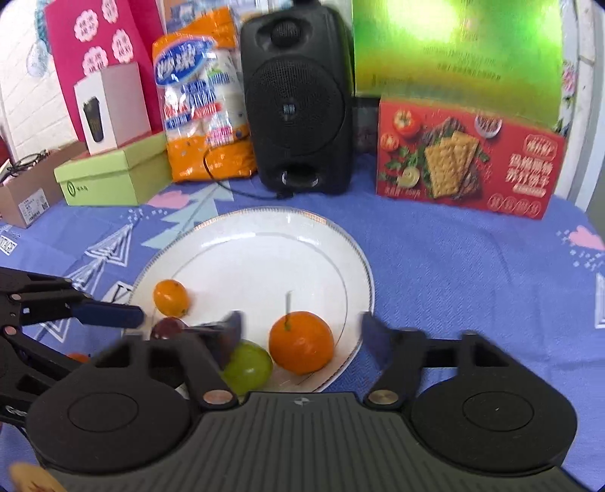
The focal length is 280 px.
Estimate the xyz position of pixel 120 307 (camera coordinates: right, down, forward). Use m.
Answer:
(-0.127, 0.043, 0.163)

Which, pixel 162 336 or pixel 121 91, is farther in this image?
pixel 121 91

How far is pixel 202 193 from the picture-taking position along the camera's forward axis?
378 mm

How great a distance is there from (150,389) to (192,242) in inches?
8.86

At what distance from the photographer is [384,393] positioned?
57mm

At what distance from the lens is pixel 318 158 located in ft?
0.994

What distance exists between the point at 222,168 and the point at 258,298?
23.1 centimetres

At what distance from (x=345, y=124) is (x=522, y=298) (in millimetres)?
242

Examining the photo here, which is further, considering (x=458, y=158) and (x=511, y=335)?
(x=458, y=158)

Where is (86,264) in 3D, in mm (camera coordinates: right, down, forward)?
(-277, 23, 282)

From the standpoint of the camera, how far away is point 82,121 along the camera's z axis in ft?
1.165

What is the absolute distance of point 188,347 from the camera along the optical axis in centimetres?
8.1

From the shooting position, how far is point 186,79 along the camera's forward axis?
0.326m

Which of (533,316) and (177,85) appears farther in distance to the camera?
(177,85)

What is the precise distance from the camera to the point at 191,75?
0.323 metres

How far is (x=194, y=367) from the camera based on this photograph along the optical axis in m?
0.070

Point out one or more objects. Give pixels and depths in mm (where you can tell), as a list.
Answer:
- black loudspeaker (299, 102): 270 mm
- thin stem (288, 309)
- blue patterned tablecloth (454, 273): 218 mm
- shiny green panel (454, 53): 227 mm
- white carton (110, 106): 336 mm
- light green cardboard box (114, 174): 353 mm

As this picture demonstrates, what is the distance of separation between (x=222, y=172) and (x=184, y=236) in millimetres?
155
